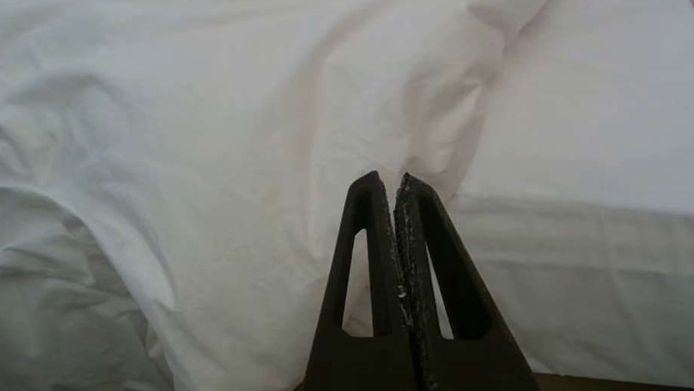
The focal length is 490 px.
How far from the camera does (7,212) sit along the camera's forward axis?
39.0 cm

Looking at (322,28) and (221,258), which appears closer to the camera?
(221,258)

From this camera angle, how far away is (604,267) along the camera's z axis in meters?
0.402

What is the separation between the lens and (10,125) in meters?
0.381

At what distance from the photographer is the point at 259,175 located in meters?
0.337

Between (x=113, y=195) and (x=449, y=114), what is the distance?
9.85 inches

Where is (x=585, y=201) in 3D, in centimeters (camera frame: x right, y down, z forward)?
(18.8, 0.5, 38.0)

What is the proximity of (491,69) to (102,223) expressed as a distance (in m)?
0.324

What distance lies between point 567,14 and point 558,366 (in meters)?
0.372

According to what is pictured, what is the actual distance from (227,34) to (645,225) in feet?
1.185

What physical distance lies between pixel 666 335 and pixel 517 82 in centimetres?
27.1

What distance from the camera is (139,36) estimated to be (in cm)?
38.4

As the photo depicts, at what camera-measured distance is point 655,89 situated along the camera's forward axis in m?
0.441

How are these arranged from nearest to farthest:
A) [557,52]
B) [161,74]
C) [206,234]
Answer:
[206,234] → [161,74] → [557,52]

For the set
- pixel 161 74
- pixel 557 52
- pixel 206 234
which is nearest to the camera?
pixel 206 234

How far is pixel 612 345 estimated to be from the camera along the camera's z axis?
1.483 feet

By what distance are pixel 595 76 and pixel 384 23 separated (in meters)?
0.220

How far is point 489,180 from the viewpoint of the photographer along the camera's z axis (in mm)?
385

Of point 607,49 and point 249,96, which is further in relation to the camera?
point 607,49

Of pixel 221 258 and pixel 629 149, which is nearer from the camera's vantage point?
pixel 221 258

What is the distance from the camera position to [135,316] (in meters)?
0.465

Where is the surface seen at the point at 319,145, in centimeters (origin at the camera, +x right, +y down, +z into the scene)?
(-1.9, -3.5, 34.8)

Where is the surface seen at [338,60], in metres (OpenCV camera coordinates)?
(-0.006, -0.100, 0.365)
